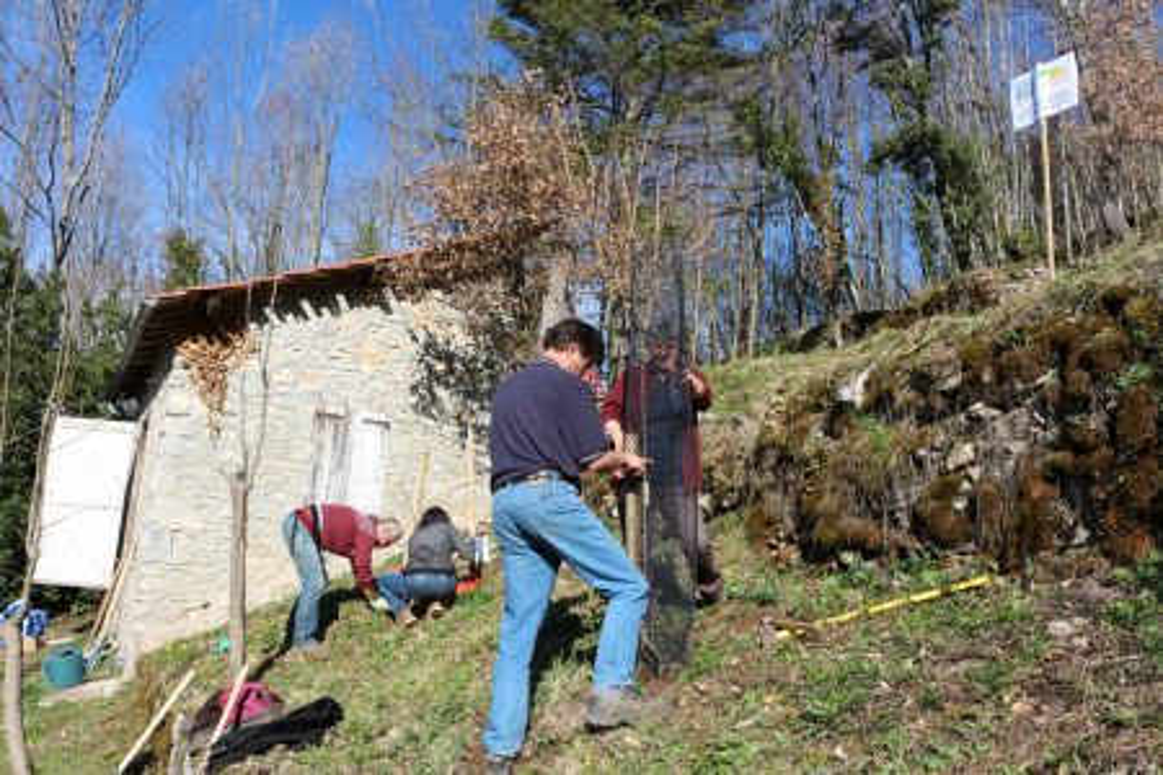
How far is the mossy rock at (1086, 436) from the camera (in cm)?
484.0
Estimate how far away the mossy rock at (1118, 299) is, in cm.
518.8
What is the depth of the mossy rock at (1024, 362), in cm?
538.3
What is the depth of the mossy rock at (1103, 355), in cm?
491.8
